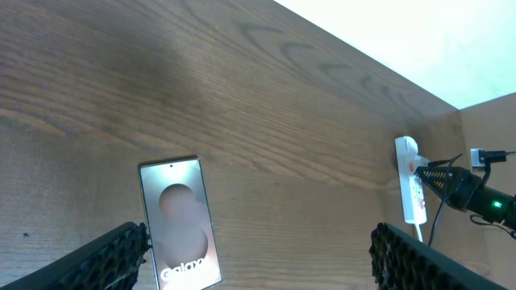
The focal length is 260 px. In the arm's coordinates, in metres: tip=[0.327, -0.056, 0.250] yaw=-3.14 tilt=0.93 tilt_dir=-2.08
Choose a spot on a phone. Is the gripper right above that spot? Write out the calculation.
Phone: pixel (185, 258)
Going straight down, the gripper lands at: (135, 231)
Gap right in the picture ≈ 0.061 m
Gap up in the picture ≈ -0.030 m
Picture right, in the arm's axes = (cos(yaw), sin(yaw)) = (cos(-3.14), sin(-3.14)) = (-1.000, -0.002)
Picture up, in the arm's axes = (-sin(yaw), cos(yaw)) = (0.002, -1.000)
Move = gap right * picture right + gap up * picture up = 0.061 * (-1.000, -0.002) + (-0.030) * (0.002, -1.000) = (-0.061, 0.030) m
New position = tip + move = (0.327, -0.056) + (-0.061, 0.030) = (0.266, -0.026) m
Distance to move = sqrt((-0.061)^2 + 0.030^2) = 0.068 m
Lined up (within 0.02 m)? 0.068 >= 0.02, so no
